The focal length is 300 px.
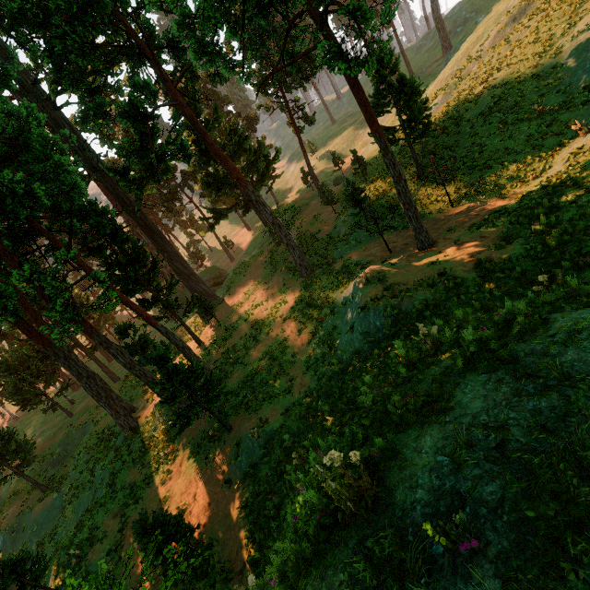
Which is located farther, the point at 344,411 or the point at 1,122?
the point at 1,122

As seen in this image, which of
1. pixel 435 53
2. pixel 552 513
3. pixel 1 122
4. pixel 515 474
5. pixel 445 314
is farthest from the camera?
pixel 435 53

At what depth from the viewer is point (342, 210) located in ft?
101

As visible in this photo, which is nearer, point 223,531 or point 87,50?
point 223,531

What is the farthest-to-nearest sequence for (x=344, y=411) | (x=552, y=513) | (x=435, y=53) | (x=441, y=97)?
1. (x=435, y=53)
2. (x=441, y=97)
3. (x=344, y=411)
4. (x=552, y=513)

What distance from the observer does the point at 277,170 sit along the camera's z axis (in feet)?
252

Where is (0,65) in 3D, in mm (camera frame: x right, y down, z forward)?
(-13807, -10738, 13828)

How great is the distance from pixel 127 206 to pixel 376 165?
85.5 feet

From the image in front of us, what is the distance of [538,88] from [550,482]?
24.0 meters

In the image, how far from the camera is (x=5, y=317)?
1503cm

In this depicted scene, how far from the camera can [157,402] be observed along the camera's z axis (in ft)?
70.0

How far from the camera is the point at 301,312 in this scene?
21422 millimetres

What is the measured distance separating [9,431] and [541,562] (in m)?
33.4

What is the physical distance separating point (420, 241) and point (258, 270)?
67.3ft

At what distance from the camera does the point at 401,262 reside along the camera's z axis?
51.0 feet

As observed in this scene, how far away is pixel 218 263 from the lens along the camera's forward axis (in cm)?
5534

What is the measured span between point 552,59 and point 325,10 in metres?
16.4

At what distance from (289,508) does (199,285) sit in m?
26.2

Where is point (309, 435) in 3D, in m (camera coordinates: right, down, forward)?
(0.55, 5.38, 11.28)

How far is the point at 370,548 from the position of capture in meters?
2.79

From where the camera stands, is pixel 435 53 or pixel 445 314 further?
pixel 435 53

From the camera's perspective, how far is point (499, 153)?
17.6 m

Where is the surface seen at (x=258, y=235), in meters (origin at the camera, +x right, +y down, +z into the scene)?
(-6.11, -9.98, 49.53)
